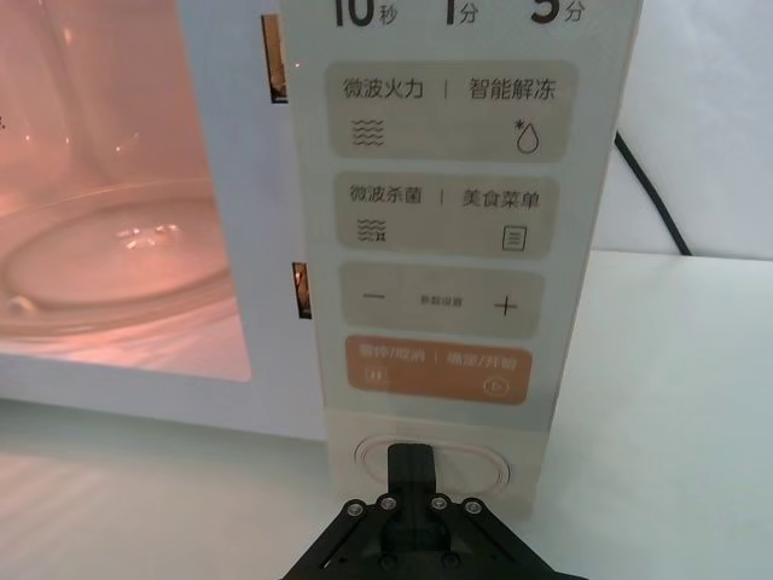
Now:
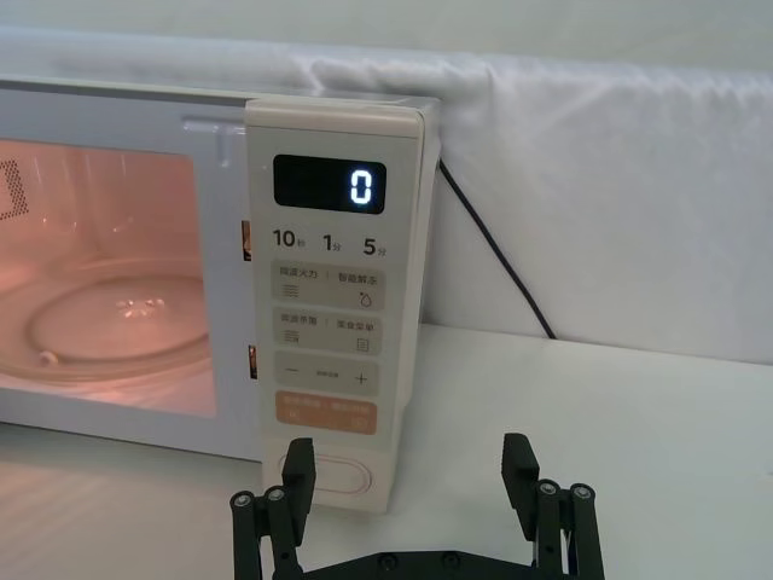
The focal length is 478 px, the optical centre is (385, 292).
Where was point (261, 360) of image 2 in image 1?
[315, 286]
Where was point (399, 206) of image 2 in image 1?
out of view
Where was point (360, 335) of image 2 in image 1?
[510, 218]
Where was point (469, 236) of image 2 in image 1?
hidden
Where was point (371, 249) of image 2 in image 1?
[549, 8]
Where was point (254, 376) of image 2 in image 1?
[305, 314]
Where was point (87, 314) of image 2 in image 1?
[80, 248]
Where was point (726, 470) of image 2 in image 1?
out of view
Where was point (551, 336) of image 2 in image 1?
[684, 252]
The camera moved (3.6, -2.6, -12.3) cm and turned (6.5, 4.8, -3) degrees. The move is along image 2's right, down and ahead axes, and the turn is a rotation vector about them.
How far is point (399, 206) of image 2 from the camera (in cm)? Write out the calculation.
In image 1: out of view, so can't triangulate
Depth ≈ 22.4 cm
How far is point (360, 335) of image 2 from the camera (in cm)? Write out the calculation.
In image 1: (510, 218)
Lens distortion: small
With the camera's turn undone = (510, 218) rotated by (-6.5, -4.8, 3) degrees = (469, 279)
Shift in x = 469 - 360 = 109 px
Pixels from centre = 469 - 385 = 84 px
Depth = (focal length * move right - pixels from centre * move ahead) / shift = (478 * 3.6 - 84 * (-12.3)) / 109 = (1720.8 - (-1033.2)) / 109 = 2754 / 109 = 25.3 cm
